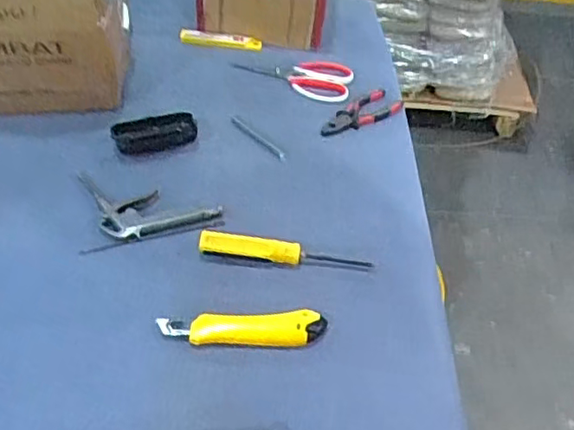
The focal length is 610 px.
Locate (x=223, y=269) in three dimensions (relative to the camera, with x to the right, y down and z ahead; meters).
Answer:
(-0.070, 0.061, 0.682)

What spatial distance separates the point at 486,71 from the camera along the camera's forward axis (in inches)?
79.47

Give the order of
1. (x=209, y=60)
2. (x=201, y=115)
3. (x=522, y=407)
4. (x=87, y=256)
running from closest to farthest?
1. (x=87, y=256)
2. (x=201, y=115)
3. (x=209, y=60)
4. (x=522, y=407)

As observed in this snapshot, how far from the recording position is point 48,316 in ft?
2.100

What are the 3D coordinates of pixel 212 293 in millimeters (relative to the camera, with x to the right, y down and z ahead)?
(-81, 85, 664)

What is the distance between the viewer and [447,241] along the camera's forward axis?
178.3cm

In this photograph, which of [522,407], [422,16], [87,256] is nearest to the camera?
[87,256]

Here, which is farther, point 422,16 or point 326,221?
point 422,16

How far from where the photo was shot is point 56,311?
64.5 cm

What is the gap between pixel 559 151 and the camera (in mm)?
2136

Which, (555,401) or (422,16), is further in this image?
(422,16)

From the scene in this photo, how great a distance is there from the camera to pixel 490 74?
2.028 metres

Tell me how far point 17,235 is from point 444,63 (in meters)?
1.624

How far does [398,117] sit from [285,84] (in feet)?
0.611

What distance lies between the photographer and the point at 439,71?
80.27 inches

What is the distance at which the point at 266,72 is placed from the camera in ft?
3.256

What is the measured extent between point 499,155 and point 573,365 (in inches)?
31.08

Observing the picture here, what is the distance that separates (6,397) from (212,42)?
0.684 meters

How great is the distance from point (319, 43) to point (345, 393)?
649 millimetres

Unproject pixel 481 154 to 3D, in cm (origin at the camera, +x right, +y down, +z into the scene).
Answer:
(64.5, -20.1, 202.7)

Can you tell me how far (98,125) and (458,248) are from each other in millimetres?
1212

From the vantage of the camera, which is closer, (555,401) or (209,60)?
(209,60)

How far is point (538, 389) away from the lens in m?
1.446
